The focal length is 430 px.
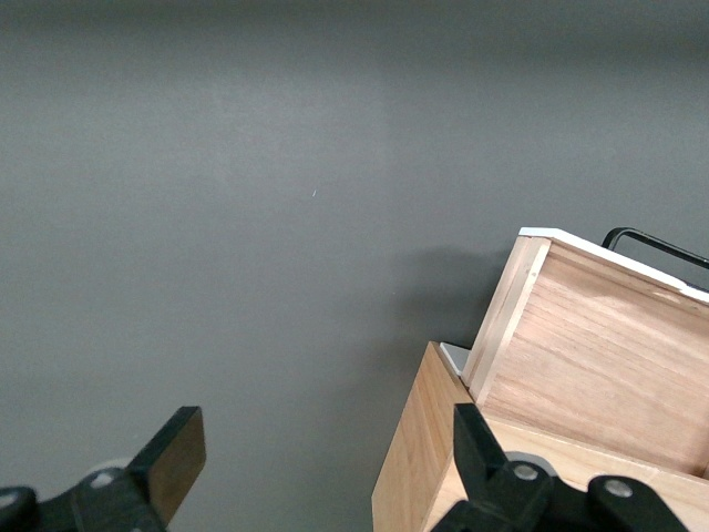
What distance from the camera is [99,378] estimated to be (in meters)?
0.603

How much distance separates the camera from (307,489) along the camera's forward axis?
0.636 meters

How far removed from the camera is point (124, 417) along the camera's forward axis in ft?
2.013

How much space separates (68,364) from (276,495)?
1.162ft

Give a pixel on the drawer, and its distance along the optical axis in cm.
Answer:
(598, 355), 47.9 cm

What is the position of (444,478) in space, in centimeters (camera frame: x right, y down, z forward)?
(8.1, 19.4, 39.9)

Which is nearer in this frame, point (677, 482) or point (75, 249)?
point (677, 482)

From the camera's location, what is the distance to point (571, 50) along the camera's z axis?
0.532 m

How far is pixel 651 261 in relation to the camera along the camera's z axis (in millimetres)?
578

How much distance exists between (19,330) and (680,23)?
95.3cm

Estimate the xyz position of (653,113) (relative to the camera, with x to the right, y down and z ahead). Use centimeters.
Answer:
(37.8, -20.1, 54.5)

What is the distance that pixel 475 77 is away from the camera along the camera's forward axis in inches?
21.15

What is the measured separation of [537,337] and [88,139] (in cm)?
60.2

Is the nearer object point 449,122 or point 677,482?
point 677,482

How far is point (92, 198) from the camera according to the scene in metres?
0.560

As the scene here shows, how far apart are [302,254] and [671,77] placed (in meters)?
0.521

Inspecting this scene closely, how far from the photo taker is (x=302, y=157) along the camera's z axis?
0.553 meters
